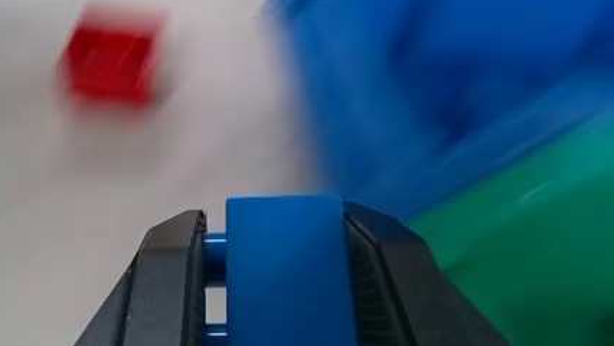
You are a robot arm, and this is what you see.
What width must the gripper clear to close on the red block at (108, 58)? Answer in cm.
About 3.4 centimetres
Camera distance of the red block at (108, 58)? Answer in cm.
About 21.5 centimetres
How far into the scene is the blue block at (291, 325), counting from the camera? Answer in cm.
About 8.1 centimetres
